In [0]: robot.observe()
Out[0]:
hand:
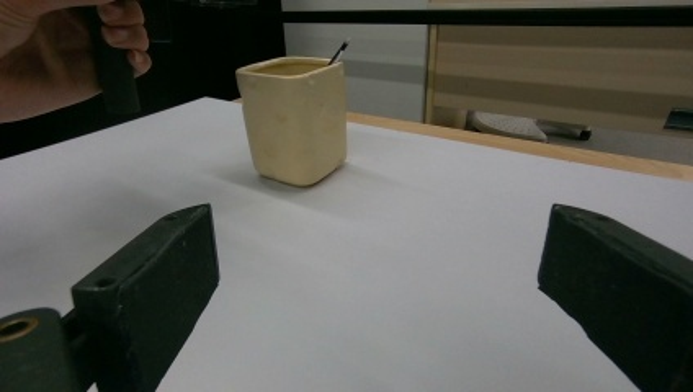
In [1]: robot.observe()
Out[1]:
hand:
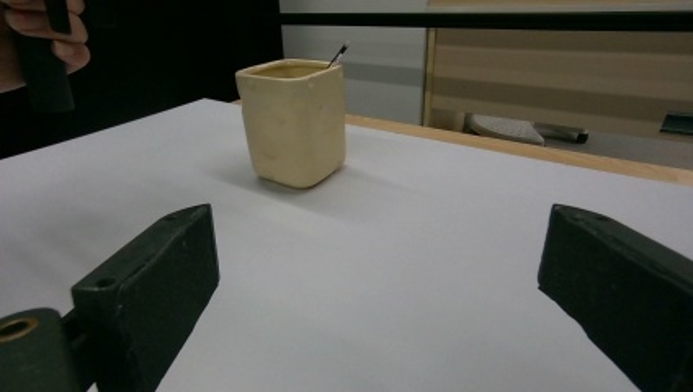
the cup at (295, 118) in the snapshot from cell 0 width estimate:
0.099 m.
